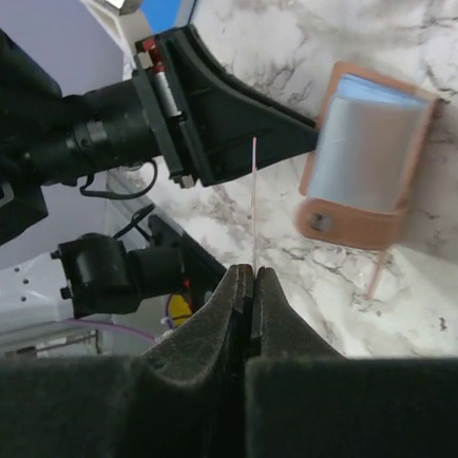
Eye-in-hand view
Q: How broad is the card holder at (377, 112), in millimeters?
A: approx. 62 mm
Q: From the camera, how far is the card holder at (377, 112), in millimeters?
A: approx. 275 mm
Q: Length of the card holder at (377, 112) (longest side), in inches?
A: approx. 4.4 in
